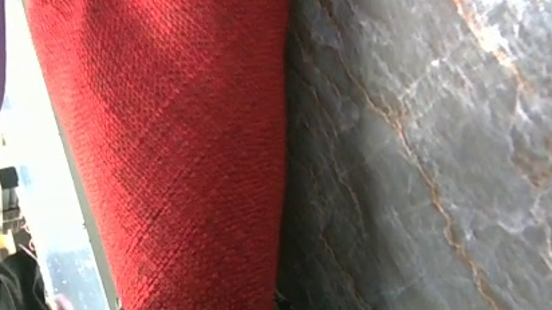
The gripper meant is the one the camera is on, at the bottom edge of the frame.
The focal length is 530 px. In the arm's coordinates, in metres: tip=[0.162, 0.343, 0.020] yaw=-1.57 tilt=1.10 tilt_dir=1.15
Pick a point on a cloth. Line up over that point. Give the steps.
Cloth: at (160, 31)
Spot straight below the gripper: (256, 281)
Offset right in the image ≈ 0.022 m (measured parallel to the ground, though from here the point appears left of the landing spot)
Offset up in the image ≈ 0.076 m
Image right, in the arm's axes = (cos(yaw), sin(yaw)) = (cos(-1.57), sin(-1.57)) = (0.001, -1.000)
Image up, in the arm's axes = (-sin(yaw), cos(yaw)) = (1.000, 0.001)
Move = offset right * image right + offset up * image up = 0.022 * (0.001, -1.000) + 0.076 * (1.000, 0.001) = (0.076, -0.022) m
Target = tip + move = (0.162, 0.343) + (0.076, -0.022) = (0.238, 0.321) m
Distance to move = sqrt(0.076^2 + (-0.022)^2) = 0.079 m
Lined up before the move (within 0.02 m)? 0.079 >= 0.02, so no
